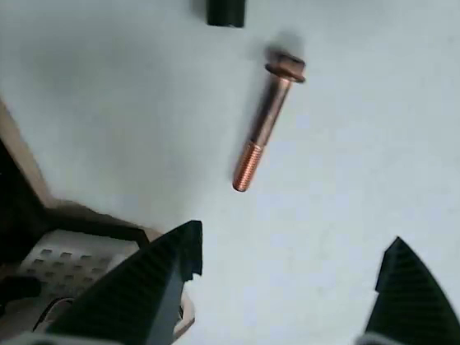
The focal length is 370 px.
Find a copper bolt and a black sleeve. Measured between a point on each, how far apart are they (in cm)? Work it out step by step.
Copper bolt: at (267, 123), depth ≈ 18.3 cm
Black sleeve: at (225, 3), depth ≈ 15.6 cm
Offset in the image plane ≈ 5.0 cm
Depth offset = 18.3 - 15.6 = 2.7 cm
Total distance = √(offset in the image plane² + depth offset²) = √(5.0² + 2.7²) = 5.7 cm
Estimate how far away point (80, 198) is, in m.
0.205
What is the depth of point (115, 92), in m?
0.184
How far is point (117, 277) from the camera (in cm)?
10.3
